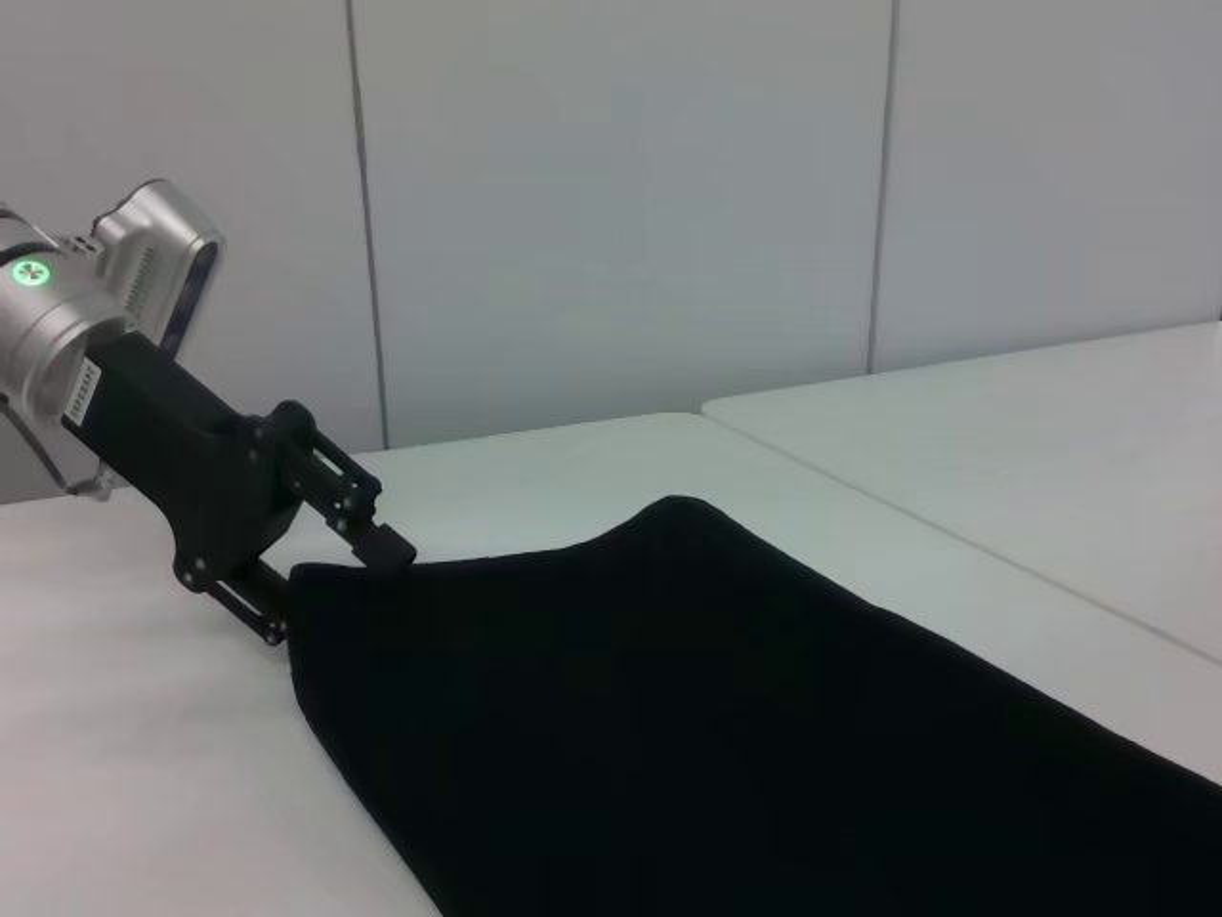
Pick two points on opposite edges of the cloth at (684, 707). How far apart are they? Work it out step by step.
Real span ≈ 28.8 cm
Edges: (302, 707), (1066, 707)
Apparent span = 1066 − 302 = 764 px
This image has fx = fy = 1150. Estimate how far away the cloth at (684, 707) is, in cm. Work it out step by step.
Distance = focal length × real span / apparent span = 1150 × 28.8 / 764 = 43.4 cm
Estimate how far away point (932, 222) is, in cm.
93.7
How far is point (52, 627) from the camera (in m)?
0.520
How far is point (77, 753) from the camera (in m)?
0.422
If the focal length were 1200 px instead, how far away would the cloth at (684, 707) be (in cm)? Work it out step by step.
Distance = focal length × real span / apparent span = 1200 × 28.8 / 764 = 45.2 cm
